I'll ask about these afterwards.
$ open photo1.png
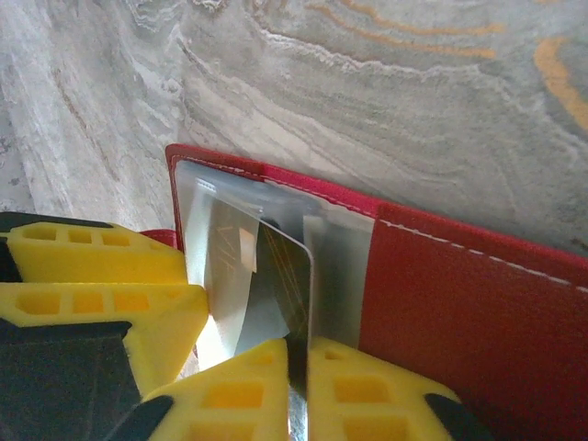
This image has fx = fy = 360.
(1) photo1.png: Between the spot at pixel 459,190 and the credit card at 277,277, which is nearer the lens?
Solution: The spot at pixel 459,190 is nearer the lens.
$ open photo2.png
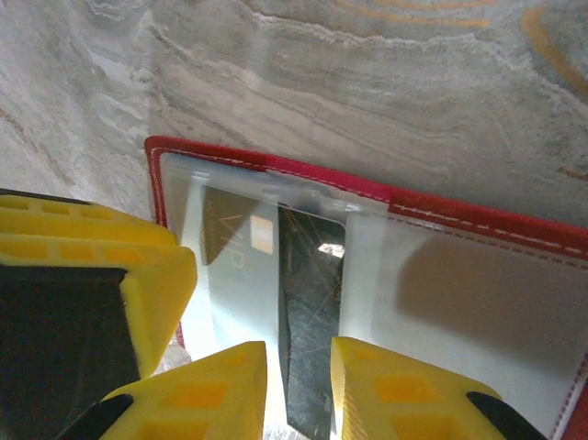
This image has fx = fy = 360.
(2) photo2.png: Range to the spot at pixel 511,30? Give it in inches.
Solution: I'd estimate 2.6 in.
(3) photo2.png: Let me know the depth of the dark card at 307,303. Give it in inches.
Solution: Estimated at 4.1 in.
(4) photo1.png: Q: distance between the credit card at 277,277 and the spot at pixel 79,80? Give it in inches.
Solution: 8.0 in
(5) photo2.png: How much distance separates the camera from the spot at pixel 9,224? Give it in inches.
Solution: I'd estimate 4.2 in.
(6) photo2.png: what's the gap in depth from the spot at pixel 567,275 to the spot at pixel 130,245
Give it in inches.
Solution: Roughly 1.7 in farther from the camera.
